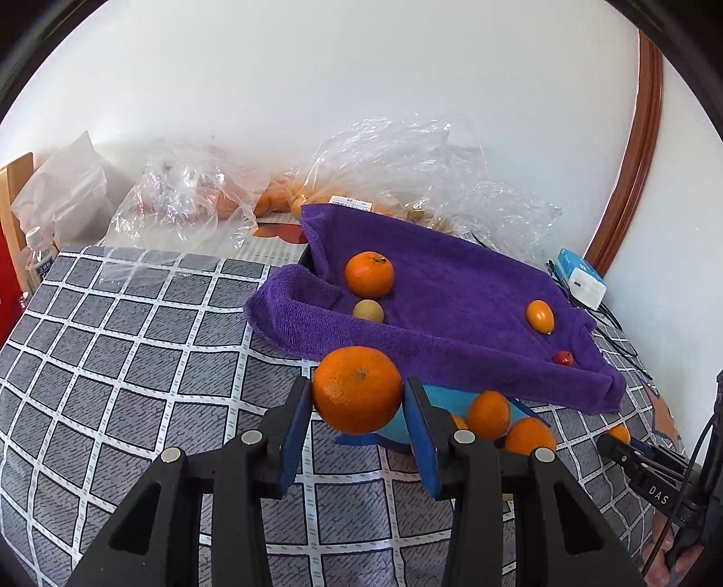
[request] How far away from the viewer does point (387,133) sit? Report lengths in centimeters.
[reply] I'd estimate 32 centimeters.
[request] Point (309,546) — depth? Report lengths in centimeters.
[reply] That's 9 centimeters.
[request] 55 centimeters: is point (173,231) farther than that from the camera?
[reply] Nope.
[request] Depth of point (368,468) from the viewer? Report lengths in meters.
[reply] Somewhere near 0.13 meters.
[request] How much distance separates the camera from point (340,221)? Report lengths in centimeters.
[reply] 31 centimeters from the camera.
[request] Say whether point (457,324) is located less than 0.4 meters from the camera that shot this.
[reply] Yep.
